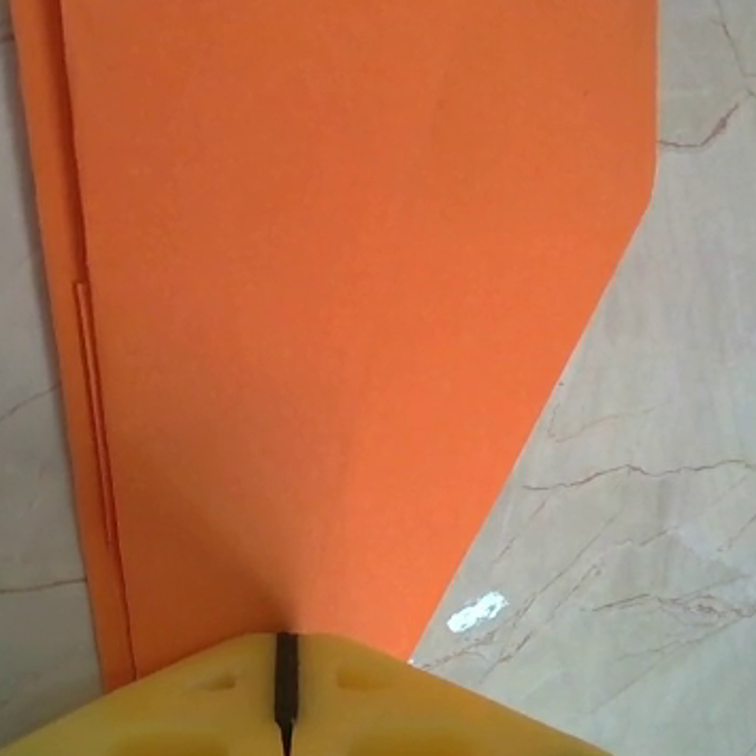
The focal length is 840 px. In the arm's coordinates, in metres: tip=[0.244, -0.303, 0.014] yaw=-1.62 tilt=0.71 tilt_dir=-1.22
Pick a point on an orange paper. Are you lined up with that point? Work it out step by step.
Orange paper: at (341, 92)
Spot straight below the gripper: (272, 673)
Error right in the picture ≈ 0.006 m
Error up in the picture ≈ 0.063 m
Picture right, in the arm's axes = (cos(yaw), sin(yaw)) = (cos(-1.62), sin(-1.62)) = (-0.049, -0.999)
Picture up, in the arm's axes = (-sin(yaw), cos(yaw)) = (0.999, -0.049)
Move = error right × picture right + error up × picture up = 0.006 × (-0.049, -0.999) + 0.063 × (0.999, -0.049) = (0.063, -0.009) m
Goal = tip + move = (0.244, -0.303) + (0.063, -0.009) = (0.307, -0.312) m
Distance to move = √(0.063² + (-0.009)²) = 0.064 m
Lined up (within 0.02 m)? 0.064 ≥ 0.02, so no
